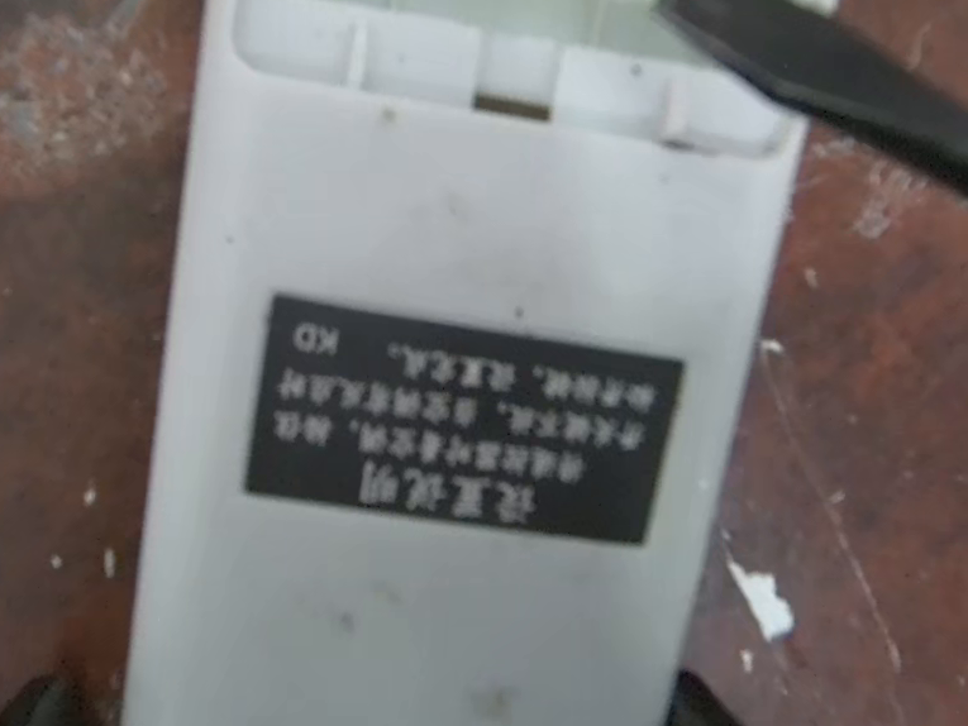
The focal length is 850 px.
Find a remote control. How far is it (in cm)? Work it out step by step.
Pixel: (467, 273)
Opposite edges: (170, 306), (748, 372)
Size in the image = sqrt((748 - 170)**2 + (372 - 306)**2) = 582 px
Physical size ~ 5.2 cm
Depth = focal length * physical size / size in the image = 850 * 5.2 / 582 = 7.6 cm
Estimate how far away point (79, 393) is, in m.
0.09
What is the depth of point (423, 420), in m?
0.07
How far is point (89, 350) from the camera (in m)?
0.09
